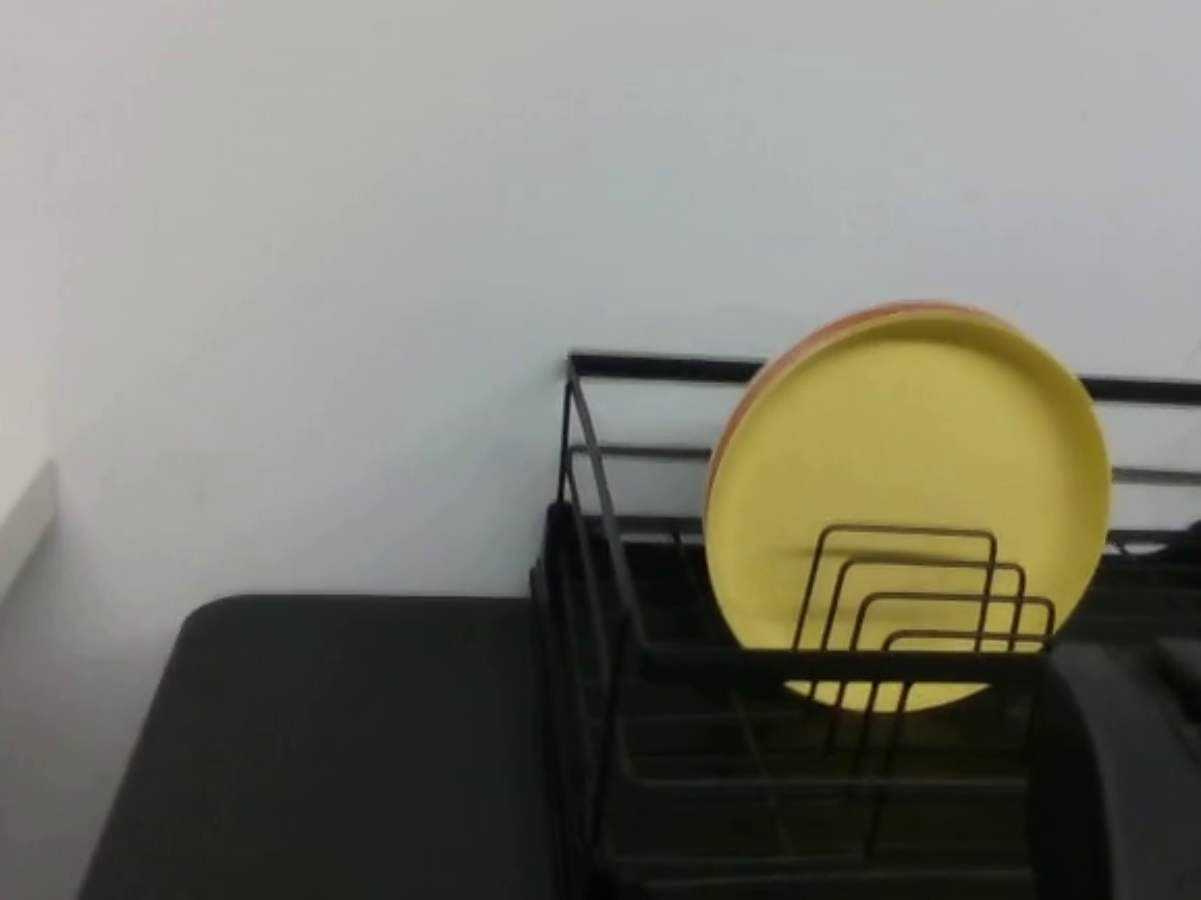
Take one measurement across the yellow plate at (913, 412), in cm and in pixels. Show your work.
True span ~ 19.6 cm
Edges: (711, 475), (1108, 475)
Apparent span = 1108 - 711 = 397 px
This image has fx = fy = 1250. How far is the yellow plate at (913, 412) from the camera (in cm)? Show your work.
Depth = focal length * true span / apparent span = 1250 * 19.6 / 397 = 61.7 cm
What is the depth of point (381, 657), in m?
0.689
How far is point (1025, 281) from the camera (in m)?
0.722
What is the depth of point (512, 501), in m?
0.774
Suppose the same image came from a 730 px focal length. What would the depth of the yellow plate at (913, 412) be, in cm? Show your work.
Depth = focal length * true span / apparent span = 730 * 19.6 / 397 = 36.0 cm
